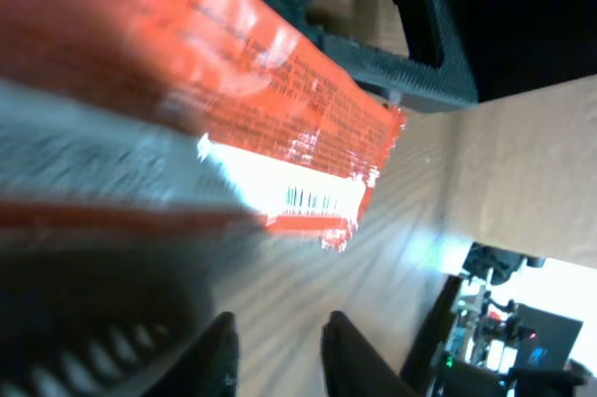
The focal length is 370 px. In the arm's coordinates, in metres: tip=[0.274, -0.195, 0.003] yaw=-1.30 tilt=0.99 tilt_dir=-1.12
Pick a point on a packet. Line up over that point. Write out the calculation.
Packet: pixel (297, 123)
Going straight down, the gripper lands at: (226, 310)
Gap right in the image ≈ 0.022 m
Gap up in the image ≈ 0.051 m
Image right, in the arm's axes = (cos(yaw), sin(yaw)) = (cos(-1.30), sin(-1.30)) = (0.267, -0.964)
Image up, in the arm's axes = (-sin(yaw), cos(yaw)) = (0.964, 0.267)
Move = gap right × image right + gap up × image up = 0.022 × (0.267, -0.964) + 0.051 × (0.964, 0.267) = (0.055, -0.008) m
New position = tip + move = (0.274, -0.195) + (0.055, -0.008) = (0.329, -0.203) m
Length of the move = √(0.055² + (-0.008)²) = 0.056 m
Lined up before the move (within 0.02 m)? 0.056 ≥ 0.02, so no
